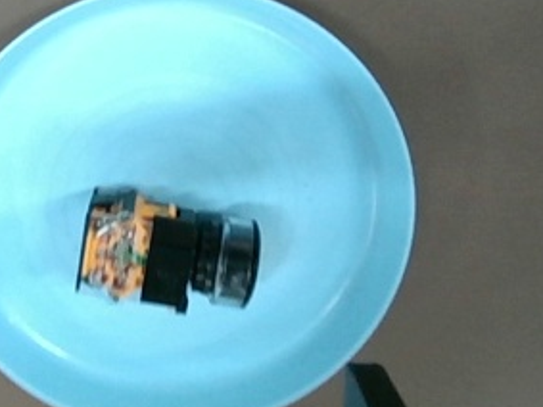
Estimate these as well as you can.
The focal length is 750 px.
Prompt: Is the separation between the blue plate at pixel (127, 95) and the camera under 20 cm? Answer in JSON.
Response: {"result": false}

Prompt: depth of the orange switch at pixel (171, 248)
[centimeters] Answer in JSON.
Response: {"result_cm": 27.7}

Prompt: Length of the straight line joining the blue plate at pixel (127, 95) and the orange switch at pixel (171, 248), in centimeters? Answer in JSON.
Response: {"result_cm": 6.1}

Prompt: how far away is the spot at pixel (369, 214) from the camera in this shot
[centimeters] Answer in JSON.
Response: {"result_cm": 31.0}

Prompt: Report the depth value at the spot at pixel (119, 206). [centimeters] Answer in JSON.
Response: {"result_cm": 27.9}

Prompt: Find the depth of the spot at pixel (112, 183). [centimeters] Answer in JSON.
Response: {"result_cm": 29.3}

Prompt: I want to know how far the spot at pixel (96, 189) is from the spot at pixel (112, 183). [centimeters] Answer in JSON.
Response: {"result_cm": 0.7}

